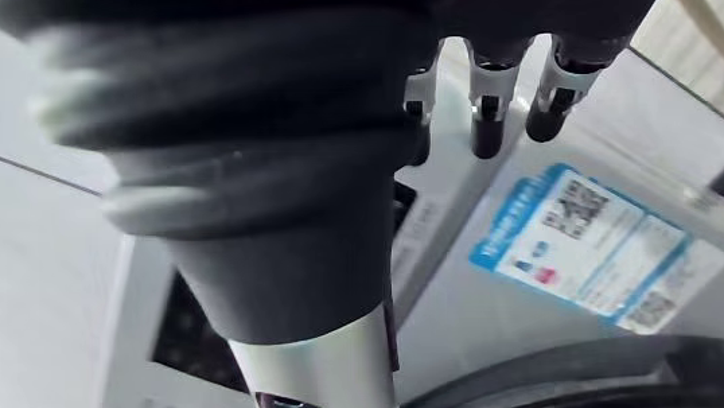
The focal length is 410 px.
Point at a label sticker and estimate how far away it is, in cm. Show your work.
Pixel: (567, 236)
Endpoints: (575, 303), (630, 201)
Span in the image = sqrt((630 - 575)^2 + (303 - 201)^2) = 116 px
Physical span ≈ 5.7 cm
Depth = focal length * physical span / span in the image = 410 * 5.7 / 116 = 20.1 cm
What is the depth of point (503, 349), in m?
0.224
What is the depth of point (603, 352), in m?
0.225
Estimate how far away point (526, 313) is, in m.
0.212
